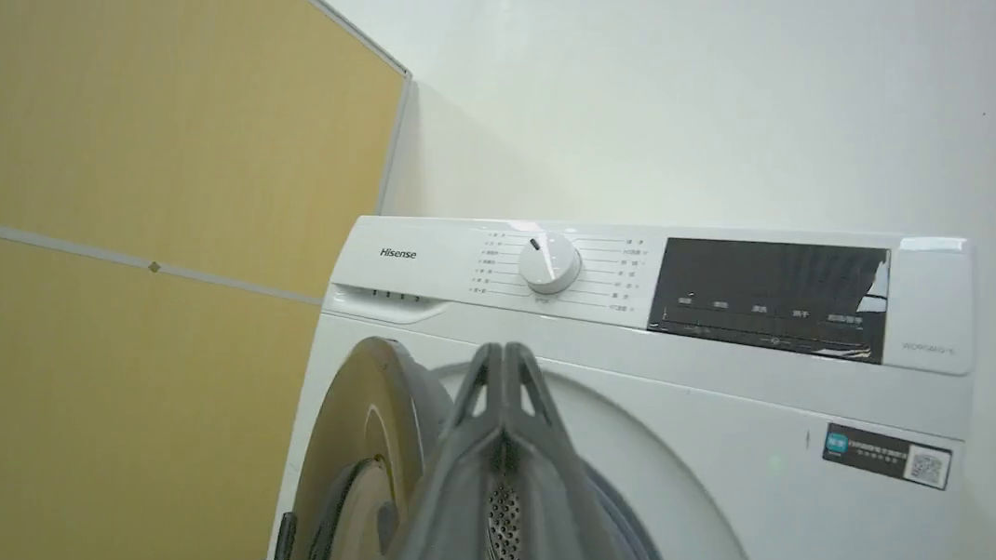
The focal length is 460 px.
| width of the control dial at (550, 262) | 62 millimeters. |
